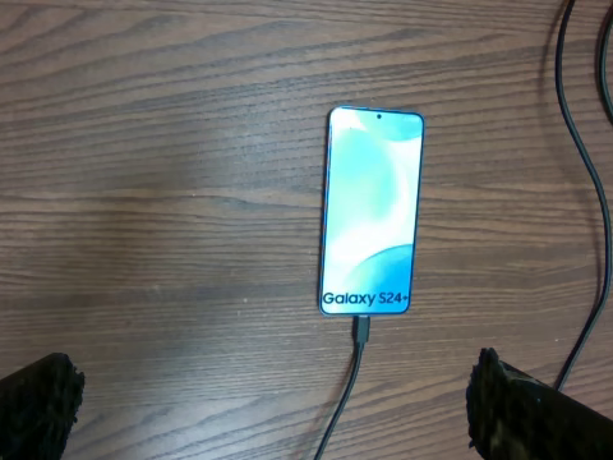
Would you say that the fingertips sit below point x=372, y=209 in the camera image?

yes

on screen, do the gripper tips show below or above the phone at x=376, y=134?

below

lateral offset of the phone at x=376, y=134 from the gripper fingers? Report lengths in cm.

7.2 centimetres right

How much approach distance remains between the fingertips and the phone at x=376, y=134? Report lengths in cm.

about 24.0 centimetres

